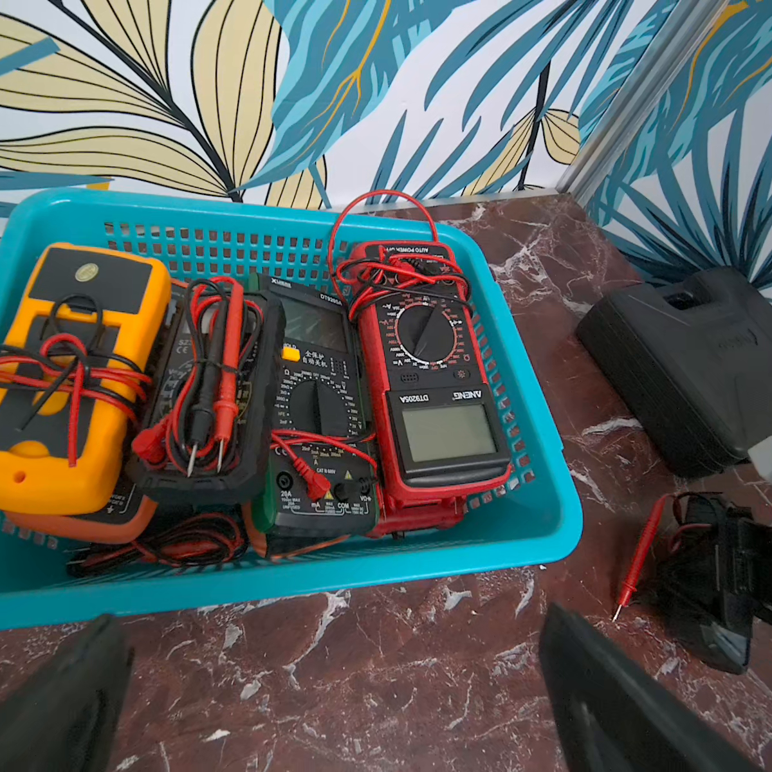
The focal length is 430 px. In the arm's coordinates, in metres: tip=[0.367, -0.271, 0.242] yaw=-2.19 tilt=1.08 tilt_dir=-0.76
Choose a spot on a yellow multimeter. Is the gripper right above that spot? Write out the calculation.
Yellow multimeter: pixel (59, 380)
Where the gripper would land: (249, 672)
Error right in the image ~ -0.110 m
Error up in the image ~ 0.103 m
Image right, in the arm's axes = (cos(yaw), sin(yaw)) = (cos(-2.19), sin(-2.19)) = (-0.580, -0.814)
Image up, in the arm's axes = (-sin(yaw), cos(yaw)) = (0.814, -0.580)
Move = error right * image right + error up * image up = -0.110 * (-0.580, -0.814) + 0.103 * (0.814, -0.580) = (0.148, 0.030) m
New position = tip + move = (0.367, -0.271) + (0.148, 0.030) = (0.515, -0.241) m
Length of the move = sqrt(0.148**2 + 0.030**2) = 0.151 m
Lined up (within 0.02 m)? 0.151 >= 0.02, so no
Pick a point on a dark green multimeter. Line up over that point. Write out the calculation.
Dark green multimeter: pixel (320, 414)
Where the gripper would land: (249, 672)
Error right in the image ~ 0.023 m
Error up in the image ~ 0.127 m
Image right, in the arm's axes = (cos(yaw), sin(yaw)) = (cos(-2.19), sin(-2.19)) = (-0.580, -0.814)
Image up, in the arm's axes = (-sin(yaw), cos(yaw)) = (0.814, -0.580)
Move = error right * image right + error up * image up = 0.023 * (-0.580, -0.814) + 0.127 * (0.814, -0.580) = (0.090, -0.092) m
New position = tip + move = (0.367, -0.271) + (0.090, -0.092) = (0.457, -0.363) m
Length of the move = sqrt(0.090**2 + (-0.092)**2) = 0.129 m
Already lined up (within 0.02 m)? 0.129 >= 0.02, so no
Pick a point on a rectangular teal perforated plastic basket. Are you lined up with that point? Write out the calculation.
Rectangular teal perforated plastic basket: pixel (254, 589)
Where the gripper would land: (249, 672)
Error right in the image ~ -0.009 m
Error up in the image ~ 0.028 m
Image right, in the arm's axes = (cos(yaw), sin(yaw)) = (cos(-2.19), sin(-2.19)) = (-0.580, -0.814)
Image up, in the arm's axes = (-sin(yaw), cos(yaw)) = (0.814, -0.580)
Move = error right * image right + error up * image up = -0.009 * (-0.580, -0.814) + 0.028 * (0.814, -0.580) = (0.028, -0.009) m
New position = tip + move = (0.367, -0.271) + (0.028, -0.009) = (0.395, -0.280) m
Length of the move = sqrt(0.028**2 + (-0.009)**2) = 0.029 m
Lined up (within 0.02 m)? 0.029 >= 0.02, so no
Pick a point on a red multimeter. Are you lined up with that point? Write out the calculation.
Red multimeter: pixel (435, 374)
Where the gripper would land: (249, 672)
Error right in the image ~ 0.105 m
Error up in the image ~ 0.166 m
Image right, in the arm's axes = (cos(yaw), sin(yaw)) = (cos(-2.19), sin(-2.19)) = (-0.580, -0.814)
Image up, in the arm's axes = (-sin(yaw), cos(yaw)) = (0.814, -0.580)
Move = error right * image right + error up * image up = 0.105 * (-0.580, -0.814) + 0.166 * (0.814, -0.580) = (0.074, -0.182) m
New position = tip + move = (0.367, -0.271) + (0.074, -0.182) = (0.441, -0.453) m
Length of the move = sqrt(0.074**2 + (-0.182)**2) = 0.196 m
Lined up (within 0.02 m)? 0.196 >= 0.02, so no
